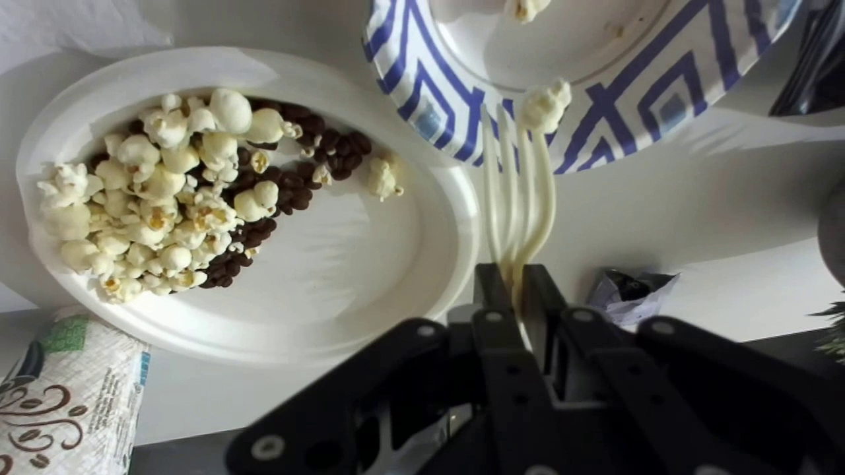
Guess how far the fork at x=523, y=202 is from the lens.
16.8 centimetres.
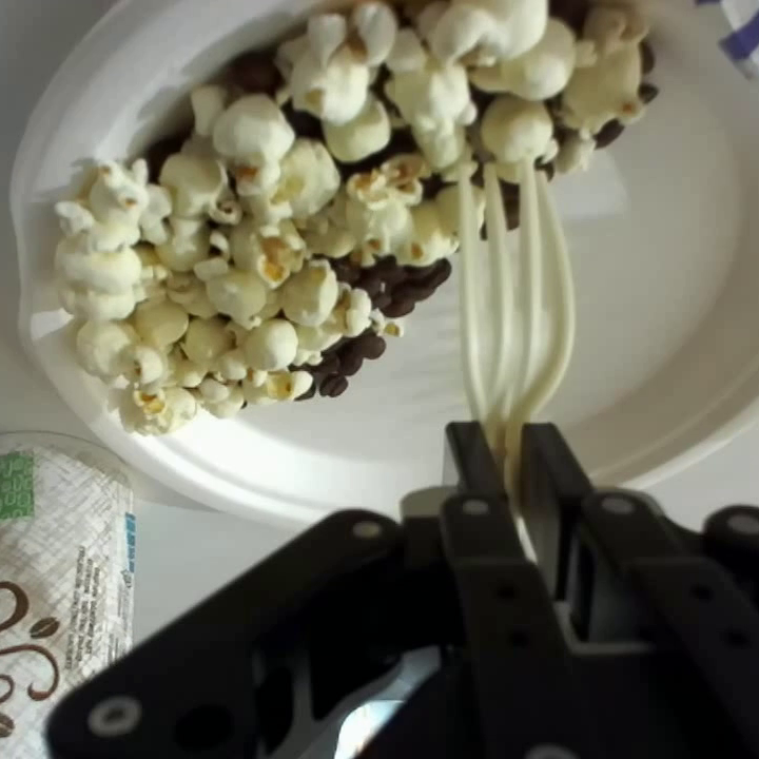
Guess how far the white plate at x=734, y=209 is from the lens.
19.7 centimetres.
